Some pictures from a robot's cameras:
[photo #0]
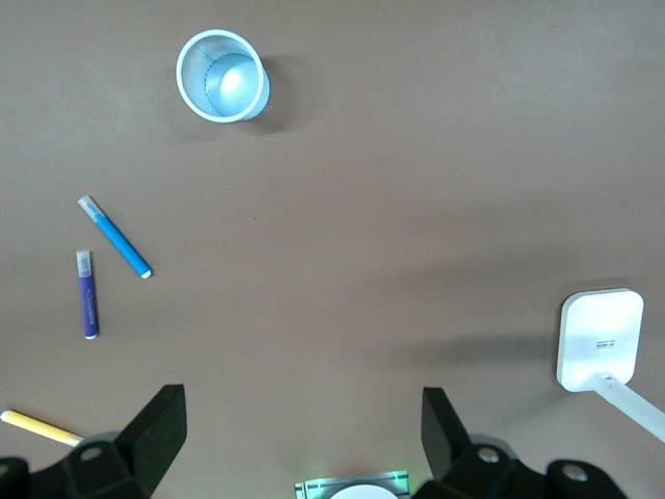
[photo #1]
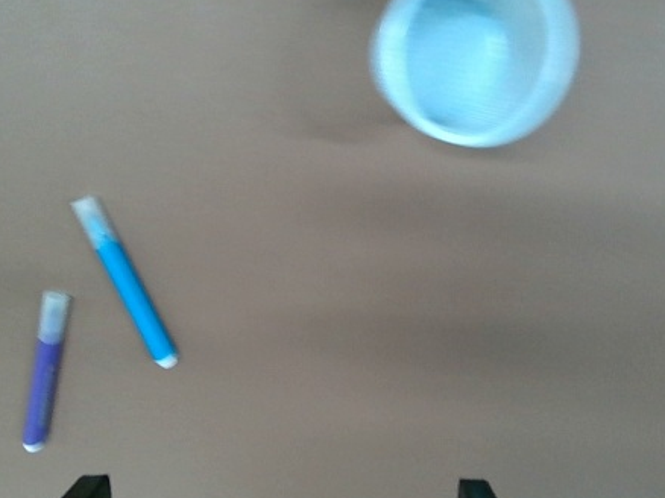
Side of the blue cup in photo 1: right.
